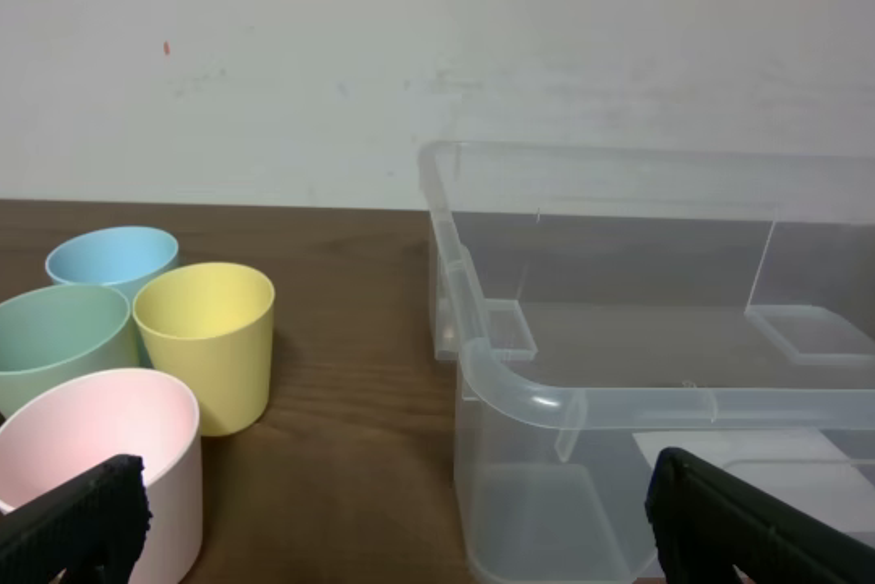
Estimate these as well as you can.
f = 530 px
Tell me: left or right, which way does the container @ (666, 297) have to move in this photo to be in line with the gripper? left
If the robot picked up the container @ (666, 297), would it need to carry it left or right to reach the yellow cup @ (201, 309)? left
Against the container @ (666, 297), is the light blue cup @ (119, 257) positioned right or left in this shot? left
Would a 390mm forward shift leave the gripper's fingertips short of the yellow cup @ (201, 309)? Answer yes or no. no
